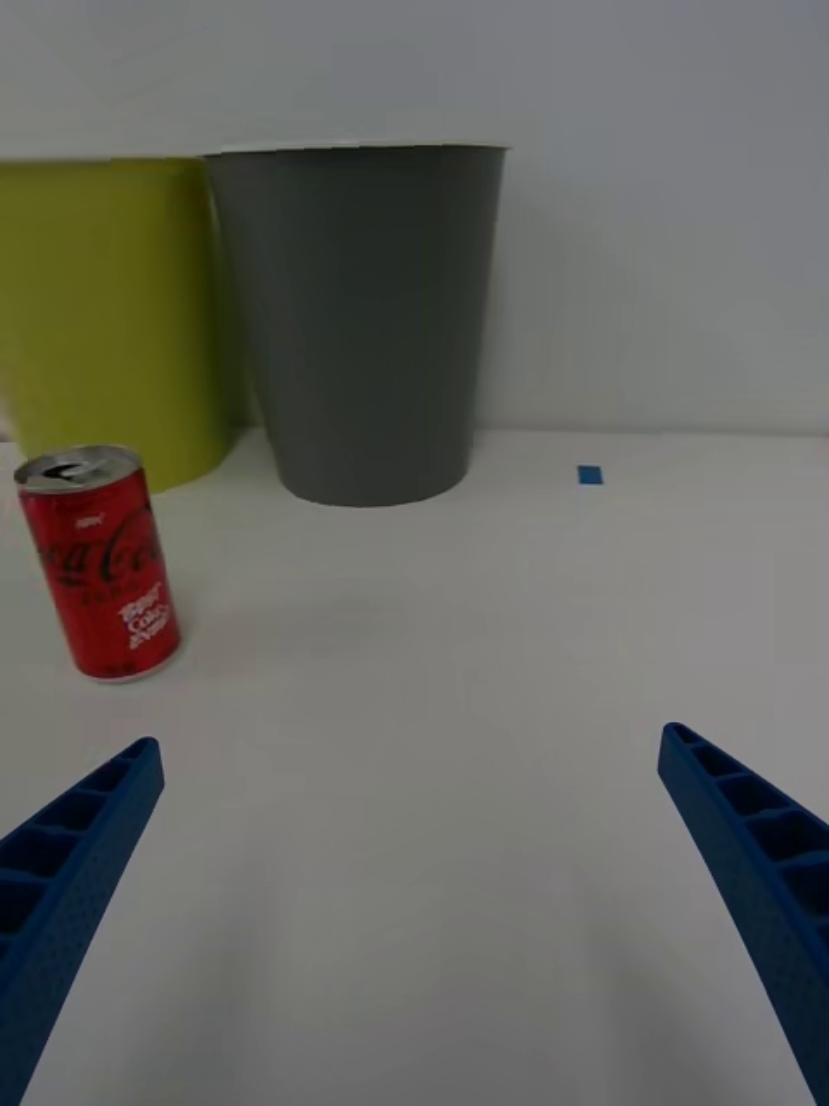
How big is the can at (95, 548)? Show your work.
Actual span ≈ 10.9 cm
Opposite edges: (72, 448), (125, 677)
Span in pixels = √((125 - 72)² + (677 - 448)²) = 235 px
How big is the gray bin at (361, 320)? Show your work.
Actual span ≈ 22.5 cm
Opposite edges: (355, 147), (365, 506)
Span in pixels = √((365 - 355)² + (506 - 147)²) = 359 px
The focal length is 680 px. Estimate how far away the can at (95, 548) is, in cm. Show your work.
Depth = focal length · actual span / span in pixels = 680 · 10.9 / 235 = 31.5 cm
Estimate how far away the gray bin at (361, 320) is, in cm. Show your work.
Depth = focal length · actual span / span in pixels = 680 · 22.5 / 359 = 42.6 cm
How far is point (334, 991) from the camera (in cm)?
19.9
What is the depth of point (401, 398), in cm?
45.3
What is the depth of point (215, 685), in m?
0.322
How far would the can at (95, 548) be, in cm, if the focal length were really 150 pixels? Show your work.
Depth = focal length · actual span / span in pixels = 150 · 10.9 / 235 = 7.0 cm
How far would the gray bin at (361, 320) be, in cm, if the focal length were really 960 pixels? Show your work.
Depth = focal length · actual span / span in pixels = 960 · 22.5 / 359 = 60.2 cm
